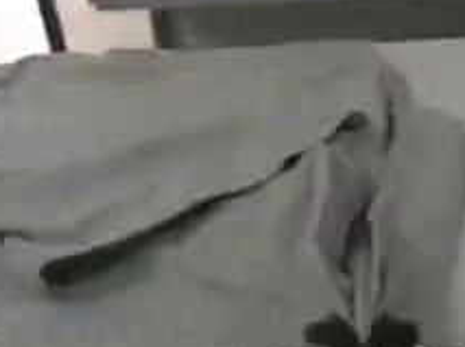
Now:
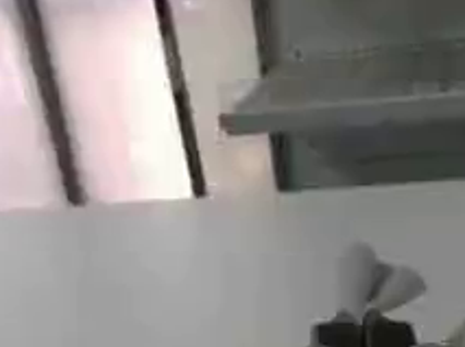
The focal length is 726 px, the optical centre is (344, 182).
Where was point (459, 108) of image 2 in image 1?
out of view
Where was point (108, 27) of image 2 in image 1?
out of view
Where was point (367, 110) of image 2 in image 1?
out of view
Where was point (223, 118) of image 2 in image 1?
out of view
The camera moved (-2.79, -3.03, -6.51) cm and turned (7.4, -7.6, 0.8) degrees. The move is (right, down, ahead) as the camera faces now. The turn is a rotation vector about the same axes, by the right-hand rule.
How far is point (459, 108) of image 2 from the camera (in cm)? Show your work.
Match in image 1: out of view, so can't triangulate
Depth by eye ≈ 109.1 cm
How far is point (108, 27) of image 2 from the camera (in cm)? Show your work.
Match in image 1: out of view, so can't triangulate
Depth by eye ≈ 182.5 cm
